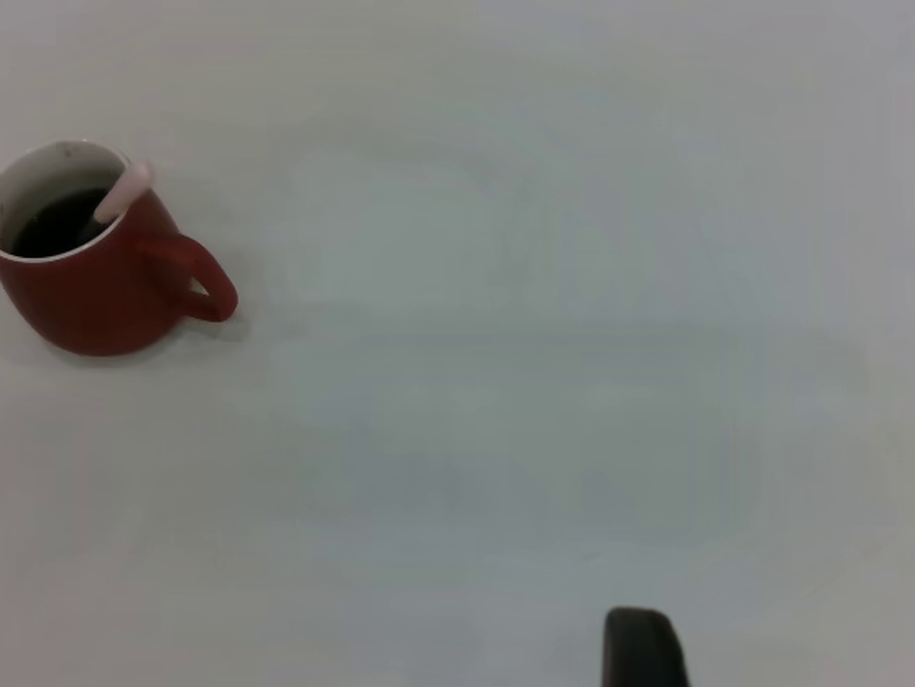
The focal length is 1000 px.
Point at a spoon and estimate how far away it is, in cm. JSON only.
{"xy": [135, 181], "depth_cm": 50.8}
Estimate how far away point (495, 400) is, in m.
0.553
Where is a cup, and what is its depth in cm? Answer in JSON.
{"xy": [105, 296], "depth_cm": 52.4}
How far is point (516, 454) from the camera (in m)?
0.537
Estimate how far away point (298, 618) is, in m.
0.495
